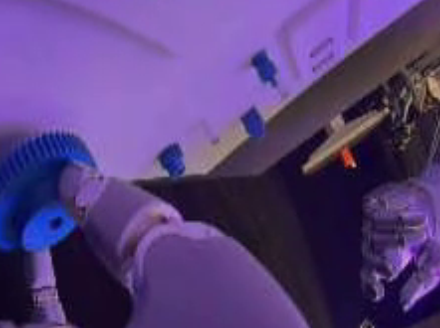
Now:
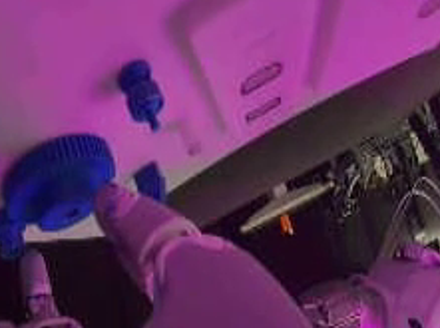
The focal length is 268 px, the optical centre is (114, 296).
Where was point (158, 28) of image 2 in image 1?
[274, 36]
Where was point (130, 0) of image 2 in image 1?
[266, 27]
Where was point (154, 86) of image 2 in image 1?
[272, 64]
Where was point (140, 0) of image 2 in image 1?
[270, 27]
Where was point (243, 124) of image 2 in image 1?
[311, 73]
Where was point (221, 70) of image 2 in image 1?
[301, 49]
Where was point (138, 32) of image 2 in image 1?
[266, 39]
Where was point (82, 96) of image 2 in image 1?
[235, 72]
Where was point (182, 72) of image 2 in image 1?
[280, 53]
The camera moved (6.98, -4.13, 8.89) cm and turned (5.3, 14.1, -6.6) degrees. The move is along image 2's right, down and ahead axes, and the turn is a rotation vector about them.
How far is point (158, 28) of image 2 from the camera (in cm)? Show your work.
Match in image 1: (274, 36)
Lens distortion: too large to triangulate
Estimated depth ≈ 7.2 cm
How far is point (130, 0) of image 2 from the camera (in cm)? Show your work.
Match in image 1: (266, 27)
Lens distortion: too large to triangulate
Estimated depth ≈ 5.9 cm
